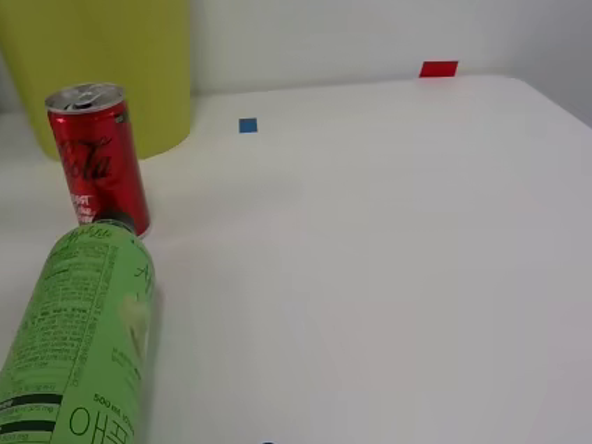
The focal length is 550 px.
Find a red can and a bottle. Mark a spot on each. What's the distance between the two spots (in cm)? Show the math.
Red can: pixel (95, 141), depth ≈ 35.1 cm
Bottle: pixel (57, 436), depth ≈ 19.9 cm
Difference in the image plane ≈ 15.5 cm
Depth difference = 35.1 - 19.9 = 15.2 cm
Straight-line distance = sqrt(difference in the image plane^2 + depth difference^2) = sqrt(15.5^2 + 15.2^2) = 21.7 cm
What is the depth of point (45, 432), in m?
0.199
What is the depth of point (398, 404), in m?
0.281
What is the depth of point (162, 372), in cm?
30.7
